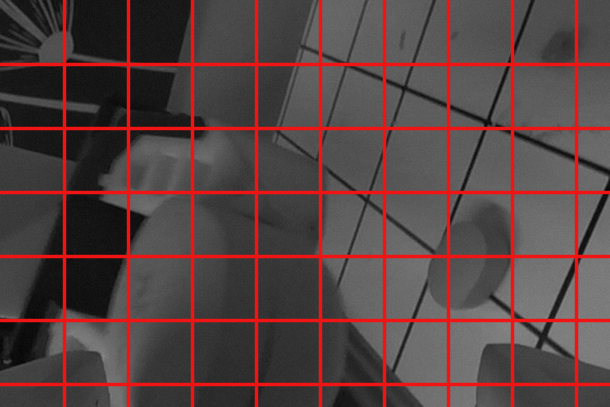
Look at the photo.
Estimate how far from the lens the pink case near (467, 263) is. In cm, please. 36.6
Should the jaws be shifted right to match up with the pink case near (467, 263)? Yep.
